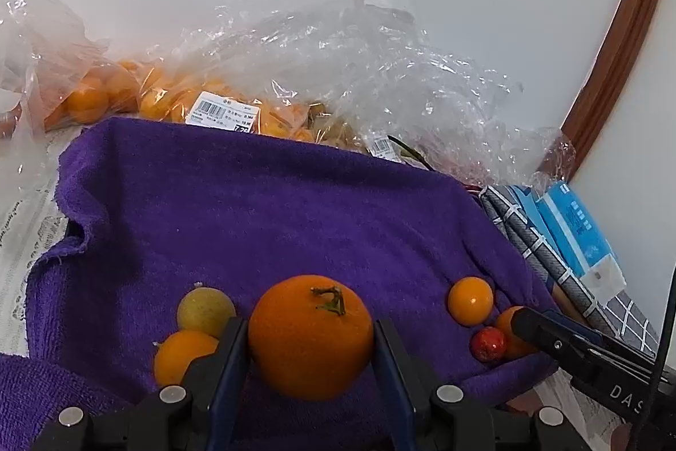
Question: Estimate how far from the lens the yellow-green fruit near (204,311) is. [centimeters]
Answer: 13.6 cm

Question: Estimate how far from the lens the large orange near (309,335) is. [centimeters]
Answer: 10.1 cm

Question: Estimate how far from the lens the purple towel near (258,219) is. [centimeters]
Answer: 23.0 cm

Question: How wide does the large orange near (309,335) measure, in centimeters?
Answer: 4.0 cm

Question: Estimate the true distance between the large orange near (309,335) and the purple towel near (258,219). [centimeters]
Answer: 13.9 cm

